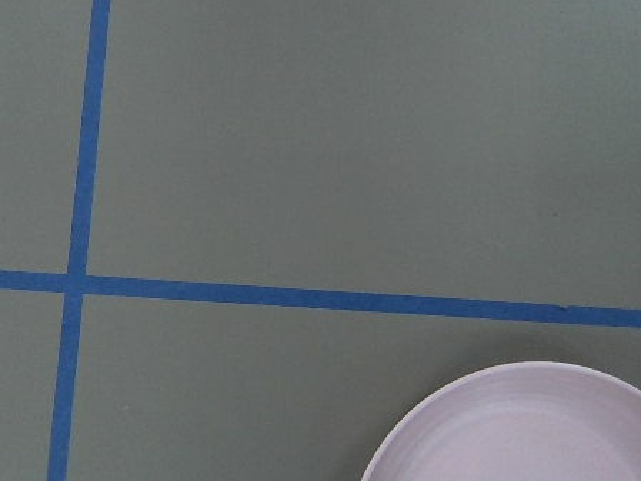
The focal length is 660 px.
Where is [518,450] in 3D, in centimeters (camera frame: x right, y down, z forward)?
(10.5, 11.2, 36.0)

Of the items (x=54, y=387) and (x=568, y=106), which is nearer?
(x=54, y=387)

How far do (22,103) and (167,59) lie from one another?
84 mm

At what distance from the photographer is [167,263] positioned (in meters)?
0.360

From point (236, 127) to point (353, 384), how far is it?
15.5 centimetres

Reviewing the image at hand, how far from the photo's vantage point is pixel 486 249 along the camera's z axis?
0.371 metres

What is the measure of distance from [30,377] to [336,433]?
0.167m

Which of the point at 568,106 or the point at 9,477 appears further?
the point at 568,106

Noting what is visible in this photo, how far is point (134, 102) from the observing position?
364mm

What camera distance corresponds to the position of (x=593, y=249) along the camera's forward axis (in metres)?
0.374

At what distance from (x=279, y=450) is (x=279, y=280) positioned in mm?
91

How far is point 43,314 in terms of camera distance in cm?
35.5

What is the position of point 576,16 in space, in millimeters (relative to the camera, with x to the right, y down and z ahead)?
(146, -128, 380)

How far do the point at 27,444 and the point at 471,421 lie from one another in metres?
0.237

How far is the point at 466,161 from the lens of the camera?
0.373 m

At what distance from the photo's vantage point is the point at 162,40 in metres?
0.366

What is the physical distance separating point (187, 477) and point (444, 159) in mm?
223

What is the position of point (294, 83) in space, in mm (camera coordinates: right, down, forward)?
(-14, -88, 369)

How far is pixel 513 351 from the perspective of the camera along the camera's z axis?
0.369 metres

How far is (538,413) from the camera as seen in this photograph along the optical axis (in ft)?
1.182
